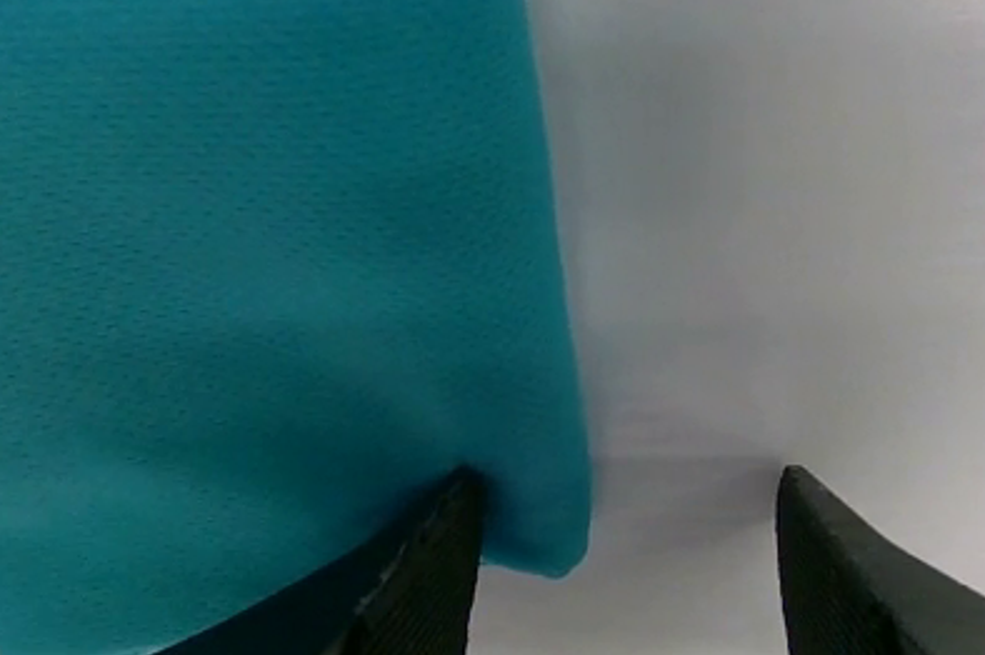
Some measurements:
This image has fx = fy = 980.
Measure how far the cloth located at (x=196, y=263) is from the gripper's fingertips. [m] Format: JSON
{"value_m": 0.067}

